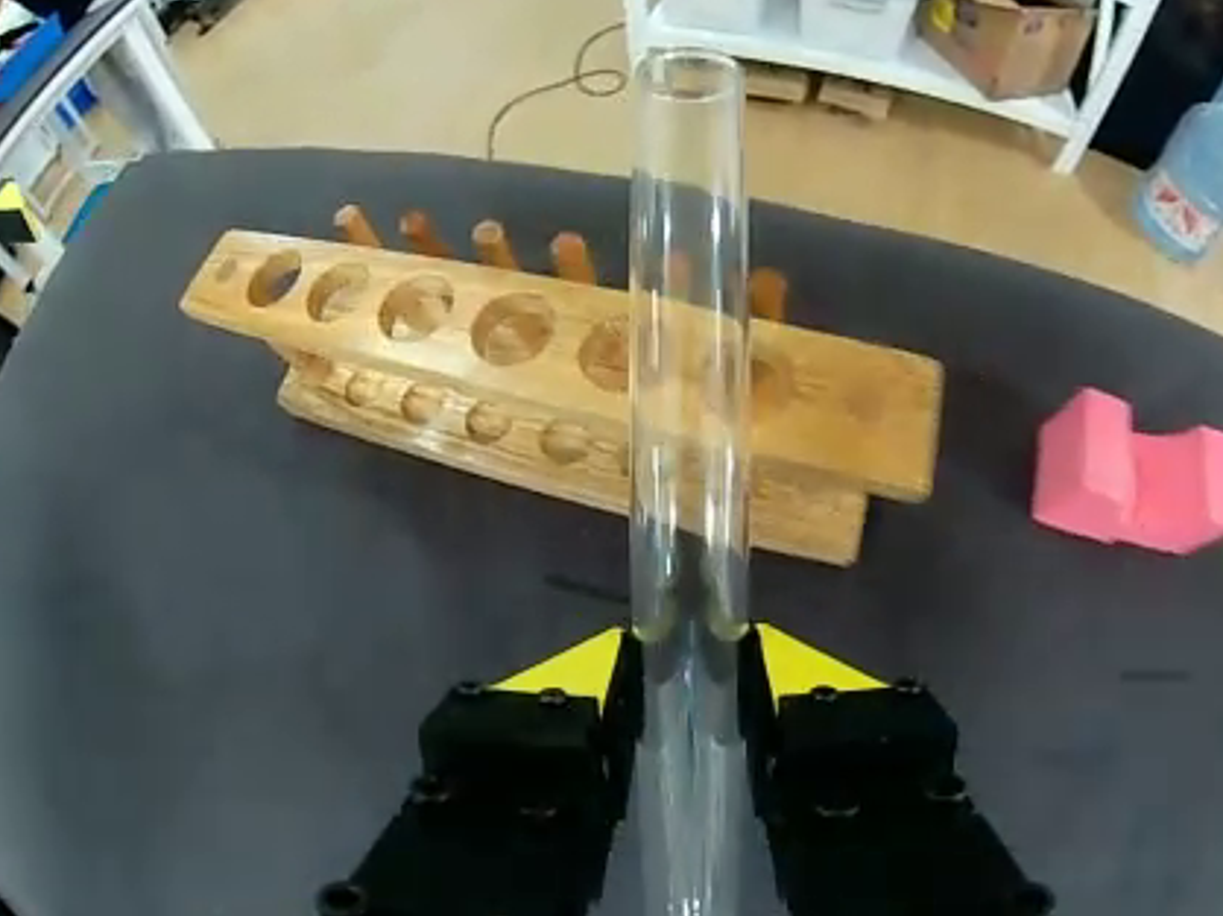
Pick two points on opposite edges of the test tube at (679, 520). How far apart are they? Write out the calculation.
True size ≈ 2.1 cm
Edges: (630, 520), (747, 520)
Apparent size = 747 - 630 = 117 px
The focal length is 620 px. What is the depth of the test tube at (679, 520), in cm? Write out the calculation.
Distance = focal length × true size / apparent size = 620 × 2.1 / 117 = 11.1 cm
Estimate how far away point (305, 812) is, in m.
0.16
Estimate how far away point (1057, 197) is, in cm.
130.5
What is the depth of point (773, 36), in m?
1.28
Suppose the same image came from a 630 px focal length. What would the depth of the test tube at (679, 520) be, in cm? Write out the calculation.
Distance = focal length × true size / apparent size = 630 × 2.1 / 117 = 11.3 cm
